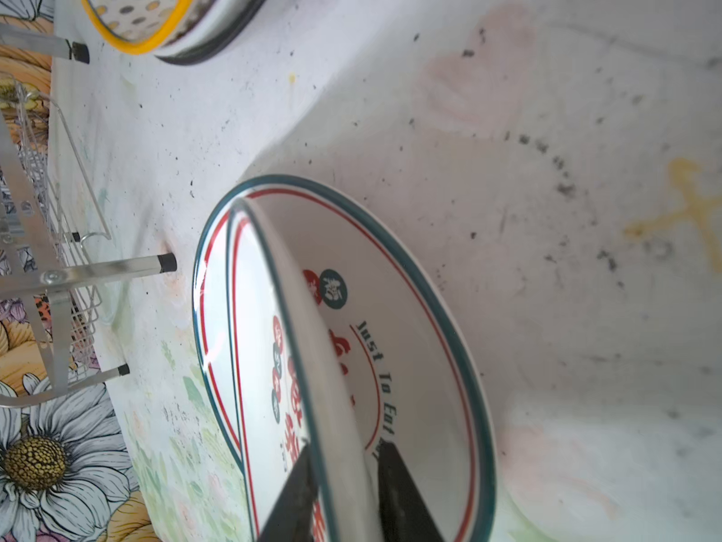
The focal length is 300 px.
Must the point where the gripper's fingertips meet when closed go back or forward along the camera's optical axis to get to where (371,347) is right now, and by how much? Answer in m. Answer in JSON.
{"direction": "forward", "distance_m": 0.030}

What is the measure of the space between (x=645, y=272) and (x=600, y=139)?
0.03m

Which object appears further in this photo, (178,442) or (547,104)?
(178,442)

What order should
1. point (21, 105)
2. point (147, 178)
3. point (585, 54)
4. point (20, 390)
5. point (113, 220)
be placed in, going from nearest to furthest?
point (585, 54) → point (147, 178) → point (113, 220) → point (21, 105) → point (20, 390)

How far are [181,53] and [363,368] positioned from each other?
129mm

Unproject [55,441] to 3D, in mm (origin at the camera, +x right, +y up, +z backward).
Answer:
(-623, -322, -570)

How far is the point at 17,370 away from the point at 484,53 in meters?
0.90

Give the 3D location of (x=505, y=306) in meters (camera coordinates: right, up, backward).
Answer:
(0.049, -0.012, -0.105)

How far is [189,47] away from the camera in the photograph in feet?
0.35

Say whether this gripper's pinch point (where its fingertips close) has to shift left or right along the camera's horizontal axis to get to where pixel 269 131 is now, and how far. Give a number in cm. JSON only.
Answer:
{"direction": "left", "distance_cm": 4.2}

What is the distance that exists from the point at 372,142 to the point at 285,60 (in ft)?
0.20

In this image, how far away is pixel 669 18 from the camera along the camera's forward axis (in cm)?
7.4

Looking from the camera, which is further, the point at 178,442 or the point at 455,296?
the point at 178,442

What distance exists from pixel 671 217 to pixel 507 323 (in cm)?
4.7

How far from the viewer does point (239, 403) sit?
18.4 cm

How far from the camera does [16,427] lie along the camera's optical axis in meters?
0.54

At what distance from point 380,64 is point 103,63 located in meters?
0.32

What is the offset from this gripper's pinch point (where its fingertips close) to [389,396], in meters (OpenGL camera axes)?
(0.016, 0.008, -0.028)

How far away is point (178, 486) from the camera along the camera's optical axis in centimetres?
40.6

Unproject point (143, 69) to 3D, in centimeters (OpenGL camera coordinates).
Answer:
(-16.8, 14.5, -23.4)

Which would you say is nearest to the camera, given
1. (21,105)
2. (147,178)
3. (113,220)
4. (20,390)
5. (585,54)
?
(585,54)

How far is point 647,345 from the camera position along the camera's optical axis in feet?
0.28

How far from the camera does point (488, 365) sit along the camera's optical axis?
11.2cm

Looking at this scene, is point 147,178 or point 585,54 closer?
point 585,54

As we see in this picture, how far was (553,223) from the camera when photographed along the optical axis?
93mm

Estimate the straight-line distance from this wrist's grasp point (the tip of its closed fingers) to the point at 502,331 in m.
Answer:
0.07

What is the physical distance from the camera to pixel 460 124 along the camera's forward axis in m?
0.10
